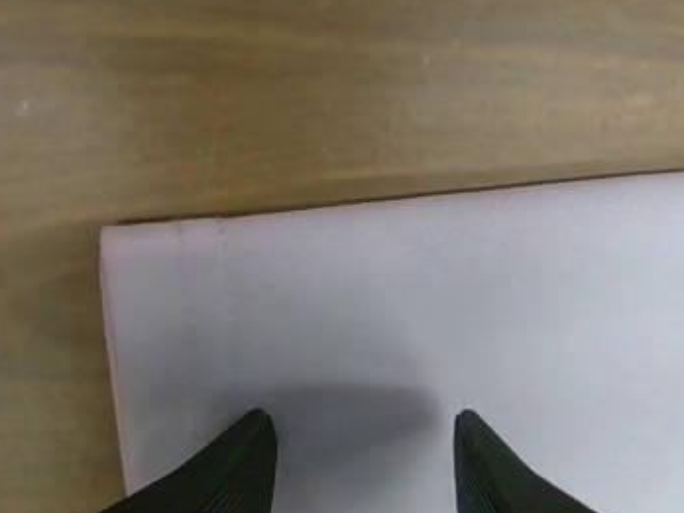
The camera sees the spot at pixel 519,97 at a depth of 15 cm.
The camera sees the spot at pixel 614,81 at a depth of 15 cm.
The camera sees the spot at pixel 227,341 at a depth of 17 cm.
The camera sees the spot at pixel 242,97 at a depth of 14 cm.
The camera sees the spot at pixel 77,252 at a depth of 14 cm.
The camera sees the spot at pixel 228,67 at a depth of 14 cm.
